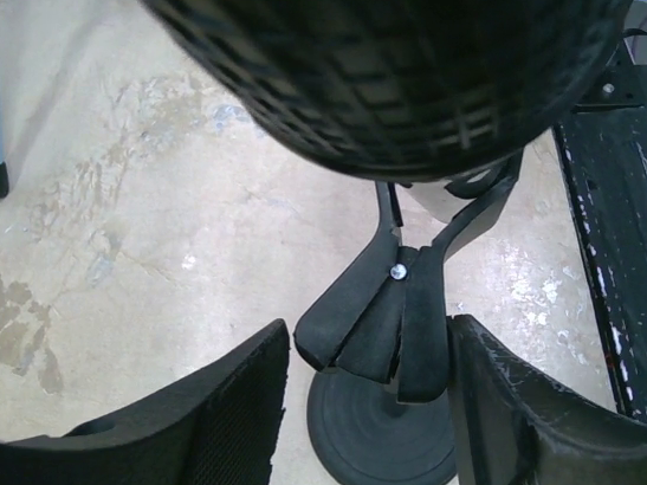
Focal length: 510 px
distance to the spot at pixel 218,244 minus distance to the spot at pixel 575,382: 7.5 cm
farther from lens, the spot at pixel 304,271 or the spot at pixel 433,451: the spot at pixel 304,271
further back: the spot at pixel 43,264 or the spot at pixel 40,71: the spot at pixel 40,71
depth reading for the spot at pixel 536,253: 36.5 cm
